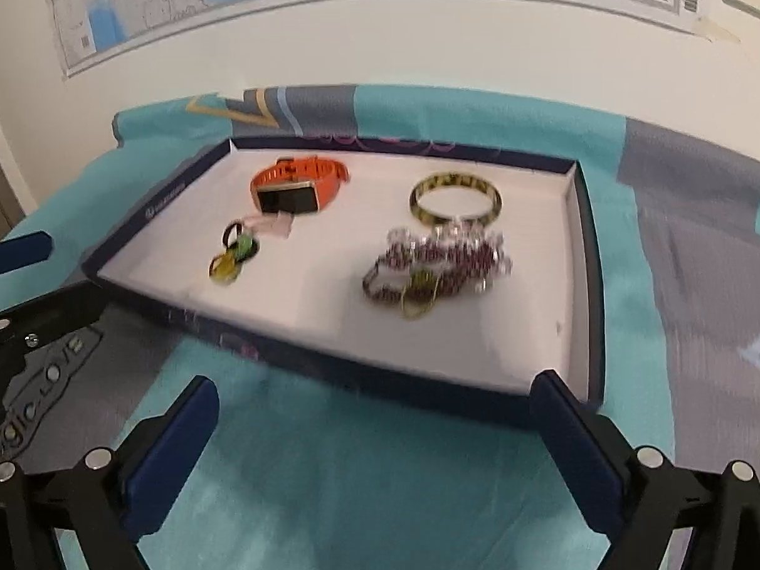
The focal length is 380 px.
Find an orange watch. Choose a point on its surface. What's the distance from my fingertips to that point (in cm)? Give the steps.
Where the fingertips would meet: pixel (375, 377), depth ≈ 12.9 cm
Orange watch: pixel (291, 187), depth ≈ 24.9 cm
Ahead = object depth − fingertip depth = 24.9 − 12.9 = 12.0 cm
Right of the fingertips ≈ -5.5 cm
Down from the fingertips ≈ -9.3 cm
Total distance = √(ahead² + right² + down²) = √(12.0² + (-5.5)² + (-9.3)²) = 16.1 cm
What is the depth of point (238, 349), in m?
0.174
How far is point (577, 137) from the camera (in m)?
0.284
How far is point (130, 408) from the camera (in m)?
0.163
